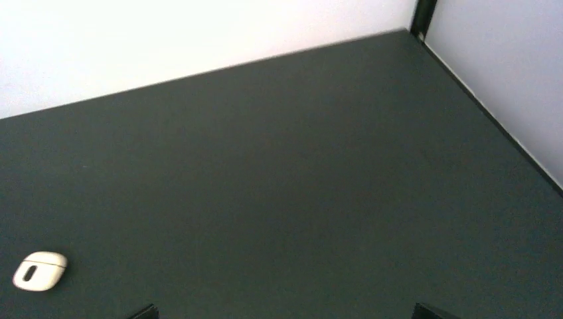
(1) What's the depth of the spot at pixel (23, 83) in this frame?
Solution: 536 millimeters
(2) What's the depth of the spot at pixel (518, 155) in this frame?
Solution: 398 millimeters
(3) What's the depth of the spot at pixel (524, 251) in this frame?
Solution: 322 millimeters
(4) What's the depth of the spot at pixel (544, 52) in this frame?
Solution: 377 millimeters
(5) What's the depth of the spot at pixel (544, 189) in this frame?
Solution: 363 millimeters
